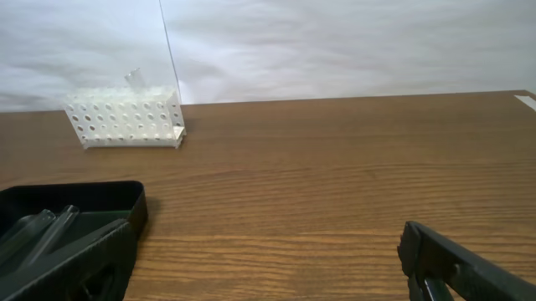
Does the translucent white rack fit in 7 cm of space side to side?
no
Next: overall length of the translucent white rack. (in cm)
18.7 cm
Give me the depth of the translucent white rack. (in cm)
45.2 cm
